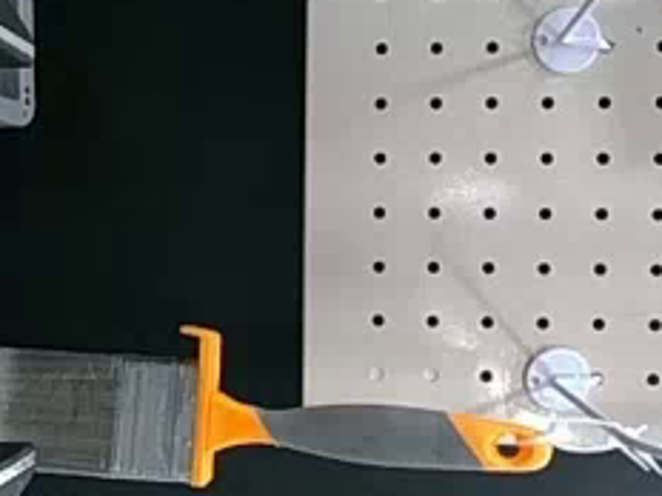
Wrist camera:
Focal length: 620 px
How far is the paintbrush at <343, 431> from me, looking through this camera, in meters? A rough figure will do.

Its depth is about 0.25 m.

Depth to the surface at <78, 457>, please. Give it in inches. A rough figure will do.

That's 10 in.

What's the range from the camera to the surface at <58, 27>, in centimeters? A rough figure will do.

Approximately 41 cm.

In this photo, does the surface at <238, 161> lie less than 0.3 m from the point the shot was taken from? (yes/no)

No

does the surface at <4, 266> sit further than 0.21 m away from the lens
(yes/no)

Yes

